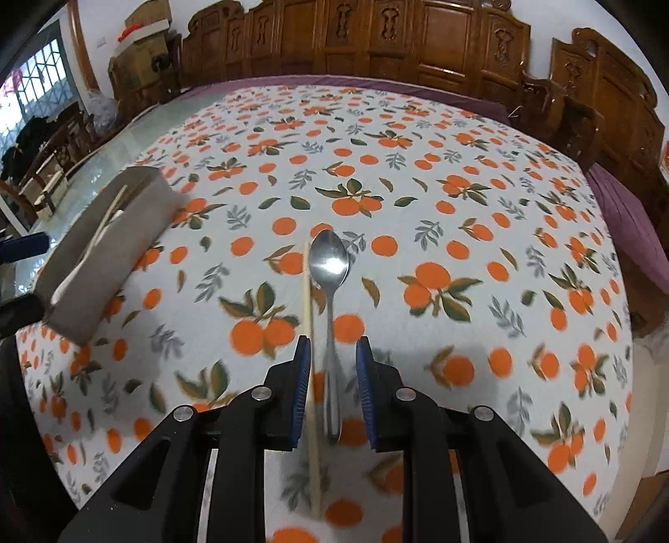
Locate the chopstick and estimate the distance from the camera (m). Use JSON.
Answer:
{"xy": [308, 309], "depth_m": 0.174}

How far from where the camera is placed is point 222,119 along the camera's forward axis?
40.0 centimetres

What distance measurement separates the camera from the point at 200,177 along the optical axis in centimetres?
27.9

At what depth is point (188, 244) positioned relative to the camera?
0.22 meters

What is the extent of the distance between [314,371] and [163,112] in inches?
36.81

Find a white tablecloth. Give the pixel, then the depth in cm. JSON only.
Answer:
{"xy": [418, 176], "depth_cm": 24.9}

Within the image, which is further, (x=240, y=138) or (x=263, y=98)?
(x=263, y=98)

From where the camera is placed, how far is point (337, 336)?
0.16 meters

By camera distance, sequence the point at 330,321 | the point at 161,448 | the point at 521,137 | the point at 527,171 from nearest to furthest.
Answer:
the point at 161,448, the point at 330,321, the point at 527,171, the point at 521,137

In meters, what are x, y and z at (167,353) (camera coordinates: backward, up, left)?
(-0.161, -0.054, 0.126)

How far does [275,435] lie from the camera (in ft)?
0.21

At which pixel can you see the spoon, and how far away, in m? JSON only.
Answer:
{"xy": [331, 267], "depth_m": 0.178}

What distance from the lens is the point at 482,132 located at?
1.054 ft

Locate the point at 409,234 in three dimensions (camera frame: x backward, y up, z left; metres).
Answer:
(-0.204, 0.039, -0.064)

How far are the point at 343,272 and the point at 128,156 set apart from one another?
0.62 m

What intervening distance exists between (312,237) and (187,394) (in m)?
0.16

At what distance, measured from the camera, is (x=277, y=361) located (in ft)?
0.51

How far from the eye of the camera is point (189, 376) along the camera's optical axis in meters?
0.15

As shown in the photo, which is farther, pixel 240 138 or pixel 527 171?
pixel 240 138

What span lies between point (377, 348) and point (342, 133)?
289 mm
